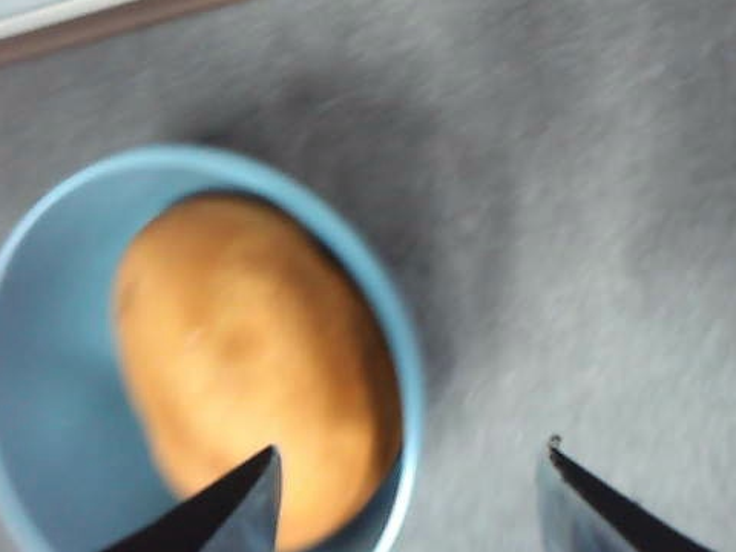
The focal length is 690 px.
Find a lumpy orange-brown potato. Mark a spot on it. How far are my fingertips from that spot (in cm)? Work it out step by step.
Where the fingertips would meet: pixel (416, 462), depth ~ 13.4 cm
Lumpy orange-brown potato: pixel (253, 347), depth ~ 15.6 cm
Forward = object depth - fingertip depth = 15.6 - 13.4 = 2.2 cm
Right of the fingertips ~ -3.7 cm
Down from the fingertips ~ -2.2 cm
Total distance = sqrt(forward**2 + right**2 + down**2) = sqrt(2.2**2 + (-3.7)**2 + (-2.2)**2) = 4.8 cm
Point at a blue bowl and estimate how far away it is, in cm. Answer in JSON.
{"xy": [72, 480], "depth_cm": 19.5}
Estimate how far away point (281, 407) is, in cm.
15.7
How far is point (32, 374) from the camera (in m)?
0.19
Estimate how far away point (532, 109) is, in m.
0.19
